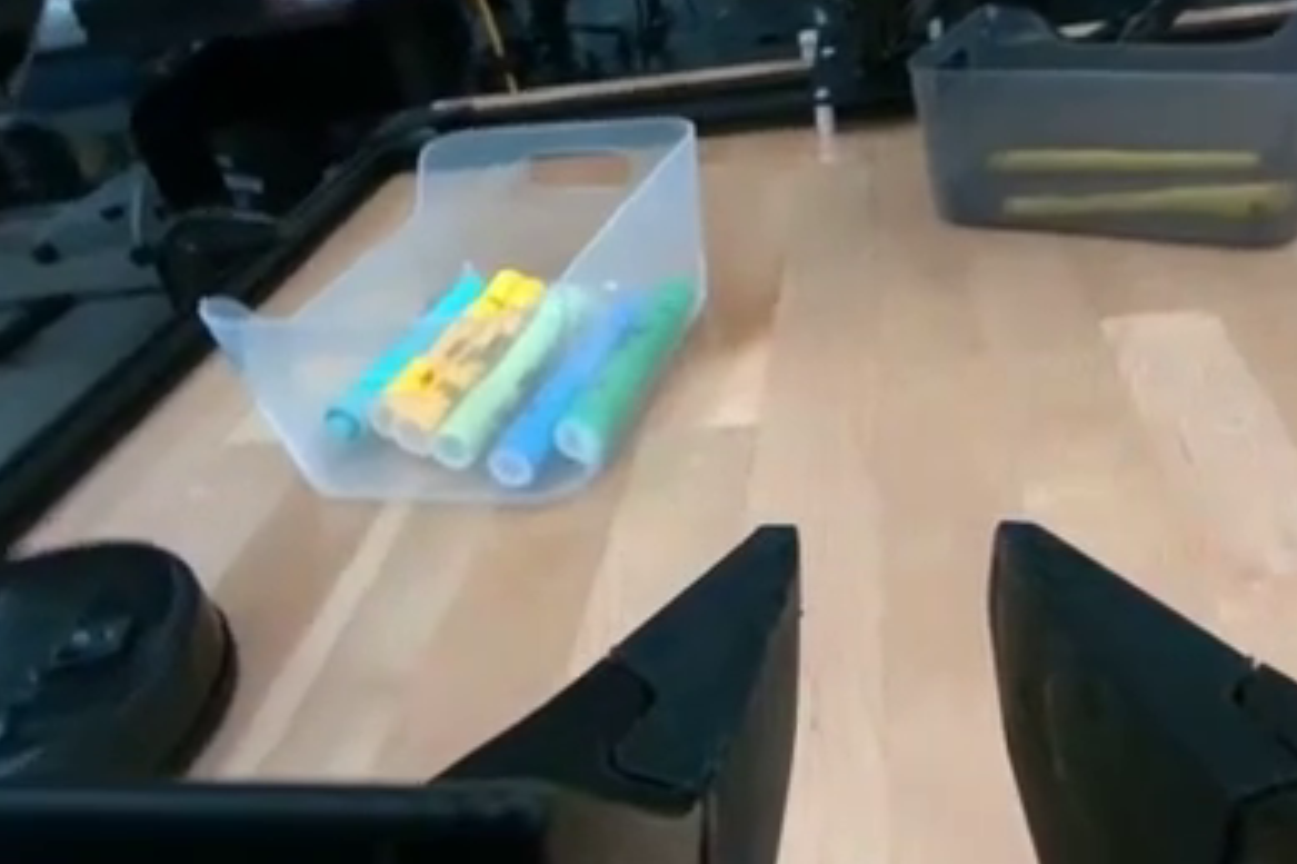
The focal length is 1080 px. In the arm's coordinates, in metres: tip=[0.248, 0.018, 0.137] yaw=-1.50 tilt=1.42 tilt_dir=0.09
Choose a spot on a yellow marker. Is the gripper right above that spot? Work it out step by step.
Yellow marker: at (1181, 201)
Spot straight below the gripper: below the image
Error right in the image ≈ 0.149 m
Error up in the image ≈ 0.394 m
Image right, in the arm's axes = (cos(yaw), sin(yaw)) = (cos(-1.50), sin(-1.50)) = (0.071, -0.997)
Image up, in the arm's axes = (-sin(yaw), cos(yaw)) = (0.997, 0.071)
Move = error right · image right + error up · image up = 0.149 · (0.071, -0.997) + 0.394 · (0.997, 0.071) = (0.403, -0.121) m
Target = tip + move = (0.248, 0.018) + (0.403, -0.121) = (0.651, -0.103) m
Distance to move = √(0.403² + (-0.121)²) = 0.421 m
Lined up (within 0.02 m)? 0.421 ≥ 0.02, so no
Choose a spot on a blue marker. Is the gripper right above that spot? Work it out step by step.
Blue marker: at (521, 448)
Spot straight below the gripper: below the image
Error right in the image ≈ -0.130 m
Error up in the image ≈ 0.242 m
Image right, in the arm's axes = (cos(yaw), sin(yaw)) = (cos(-1.50), sin(-1.50)) = (0.071, -0.997)
Image up, in the arm's axes = (-sin(yaw), cos(yaw)) = (0.997, 0.071)
Move = error right · image right + error up · image up = -0.130 · (0.071, -0.997) + 0.242 · (0.997, 0.071) = (0.232, 0.147) m
Target = tip + move = (0.248, 0.018) + (0.232, 0.147) = (0.480, 0.165) m
Distance to move = √(0.232² + 0.147²) = 0.275 m
Lined up (within 0.02 m)? 0.275 ≥ 0.02, so no
